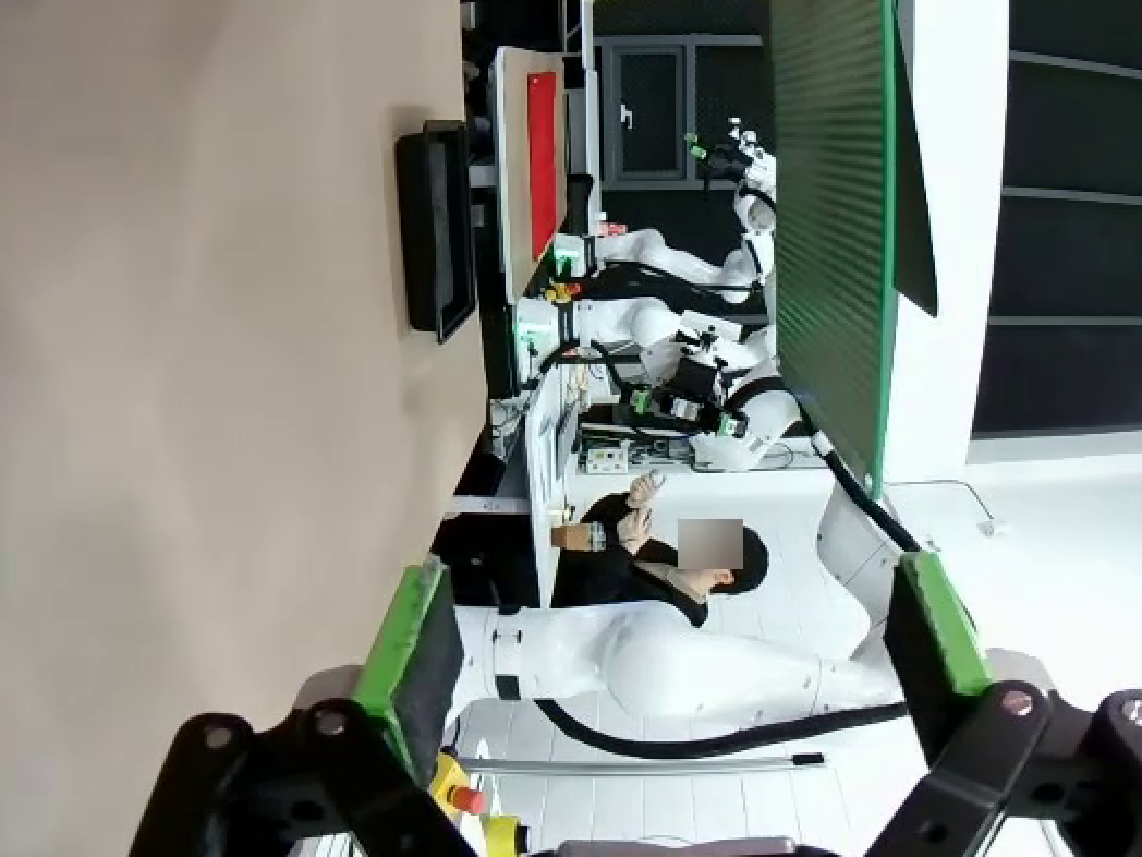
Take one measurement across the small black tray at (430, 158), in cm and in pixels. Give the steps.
Actual size ≈ 18.9 cm
Edges: (429, 121), (442, 343)
Size in the image = √((442 − 429)² + (343 − 121)²) = 222 px
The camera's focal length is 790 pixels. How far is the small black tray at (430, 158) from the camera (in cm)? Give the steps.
Depth = focal length × actual size ÷ size in the image = 790 × 18.9 ÷ 222 = 67.3 cm
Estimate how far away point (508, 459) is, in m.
2.09
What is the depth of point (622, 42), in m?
4.33
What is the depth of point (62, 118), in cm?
20.7
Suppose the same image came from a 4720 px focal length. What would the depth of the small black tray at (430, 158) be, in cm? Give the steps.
Depth = focal length × actual size ÷ size in the image = 4720 × 18.9 ÷ 222 = 401.8 cm
